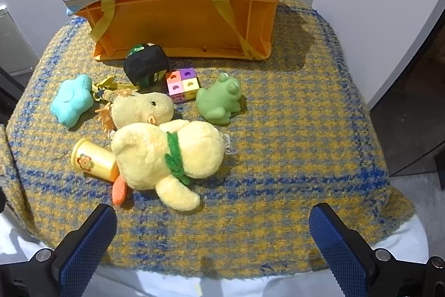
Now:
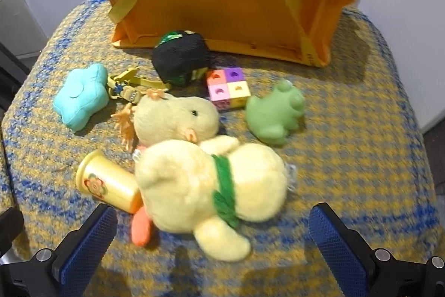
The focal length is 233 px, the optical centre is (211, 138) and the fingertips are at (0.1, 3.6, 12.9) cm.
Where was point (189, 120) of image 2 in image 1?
[149, 109]
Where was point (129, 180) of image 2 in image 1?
[109, 155]
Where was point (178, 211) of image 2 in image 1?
[140, 169]
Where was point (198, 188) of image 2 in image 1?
[153, 152]
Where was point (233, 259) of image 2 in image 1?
[186, 209]
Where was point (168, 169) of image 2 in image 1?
[131, 139]
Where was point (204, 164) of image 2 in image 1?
[158, 136]
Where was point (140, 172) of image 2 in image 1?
[113, 143]
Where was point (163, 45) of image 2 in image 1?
[130, 56]
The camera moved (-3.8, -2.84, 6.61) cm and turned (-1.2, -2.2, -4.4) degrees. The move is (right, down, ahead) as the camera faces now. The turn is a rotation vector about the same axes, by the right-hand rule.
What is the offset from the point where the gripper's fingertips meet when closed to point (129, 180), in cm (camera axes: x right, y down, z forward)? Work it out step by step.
Match in image 1: (109, 155)
Lens distortion: small
Without the rotation = (109, 155) rotated by (1.2, 2.2, 4.4) degrees = (119, 142)
Parallax in y = 142 - 180 = -38 px
Pixels from centre = 142 - 138 = 4 px
Depth = (focal length * move down - pixels from centre * move ahead) / parallax = (233 * (-2.84) - 4 * 6.61) / (-38) = (-661.72 - 26.44) / (-38) = -688.16 / (-38) = 18.1 cm
Right of the camera: about -6.7 cm
Down from the camera: about 3.4 cm
Offset = (right, down, depth) - fingertips = (-6.7, 3.4, 18.1) - (0.1, 3.6, 12.9) = (-6.8, -0.2, 5.2) cm
If I closed now, would that point be between the fingertips? no
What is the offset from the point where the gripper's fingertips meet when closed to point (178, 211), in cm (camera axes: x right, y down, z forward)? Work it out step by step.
Match in image 1: (140, 169)
Lens distortion: small
Without the rotation = (140, 169) rotated by (1.2, 2.2, 4.4) degrees = (148, 159)
Parallax in y = 159 - 211 = -52 px
Pixels from centre = 159 - 138 = 21 px
Depth = (focal length * move down - pixels from centre * move ahead) / parallax = (233 * (-2.84) - 21 * 6.61) / (-52) = (-661.72 - 138.81) / (-52) = -800.53 / (-52) = 15.4 cm
Right of the camera: about -2.2 cm
Down from the camera: about 5.0 cm
Offset = (right, down, depth) - fingertips = (-2.2, 5.0, 15.4) - (0.1, 3.6, 12.9) = (-2.3, 1.4, 2.5) cm
If I closed now, would that point be between the fingertips? no
